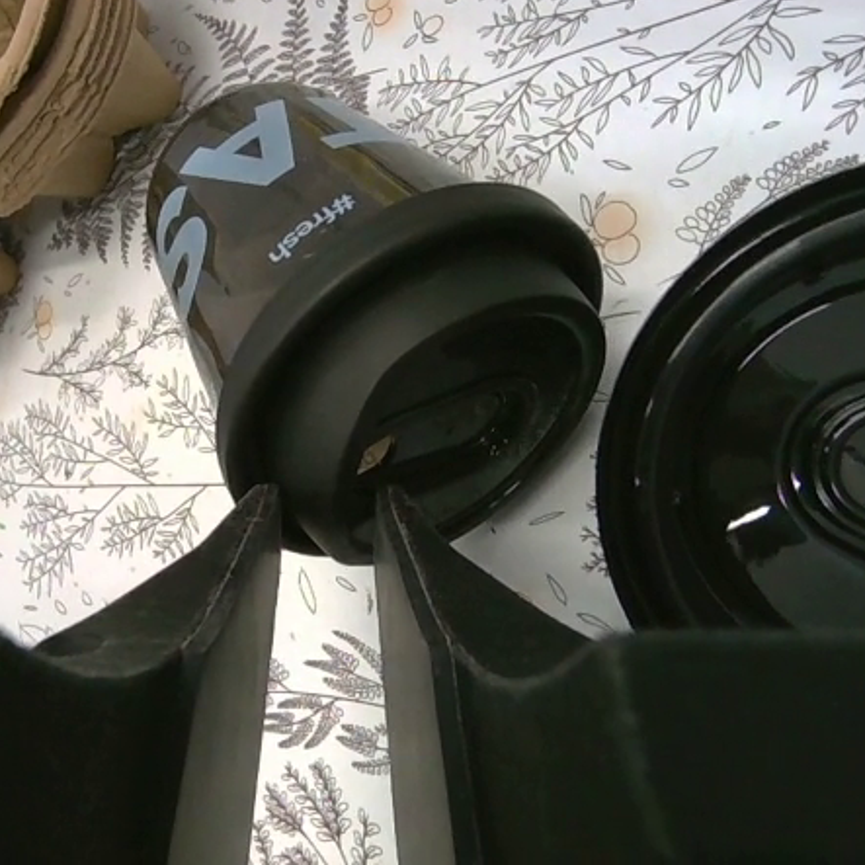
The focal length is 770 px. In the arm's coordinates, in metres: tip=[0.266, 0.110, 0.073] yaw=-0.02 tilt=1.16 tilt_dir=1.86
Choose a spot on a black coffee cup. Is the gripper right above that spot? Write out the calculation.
Black coffee cup: pixel (391, 313)
Spot straight below the gripper: (325, 503)
Error right in the image ≈ 0.024 m
Error up in the image ≈ 0.030 m
Image right, in the arm's axes = (cos(yaw), sin(yaw)) = (cos(-0.02), sin(-0.02)) = (1.000, -0.020)
Image up, in the arm's axes = (-sin(yaw), cos(yaw)) = (0.020, 1.000)
Move = error right × image right + error up × image up = 0.024 × (1.000, -0.020) + 0.030 × (0.020, 1.000) = (0.025, 0.030) m
New position = tip + move = (0.266, 0.110) + (0.025, 0.030) = (0.291, 0.140) m
Length of the move = √(0.025² + 0.030²) = 0.039 m
Lined up (within 0.02 m)? 0.039 ≥ 0.02, so no
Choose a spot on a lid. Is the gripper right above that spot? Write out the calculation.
Lid: pixel (776, 459)
Spot straight below the gripper: (325, 503)
Error right in the image ≈ 0.076 m
Error up in the image ≈ 0.006 m
Image right, in the arm's axes = (cos(yaw), sin(yaw)) = (cos(-0.02), sin(-0.02)) = (1.000, -0.020)
Image up, in the arm's axes = (-sin(yaw), cos(yaw)) = (0.020, 1.000)
Move = error right × image right + error up × image up = 0.076 × (1.000, -0.020) + 0.006 × (0.020, 1.000) = (0.076, 0.004) m
New position = tip + move = (0.266, 0.110) + (0.076, 0.004) = (0.342, 0.114) m
Length of the move = √(0.076² + 0.004²) = 0.076 m
Lined up (within 0.02 m)? 0.076 ≥ 0.02, so no
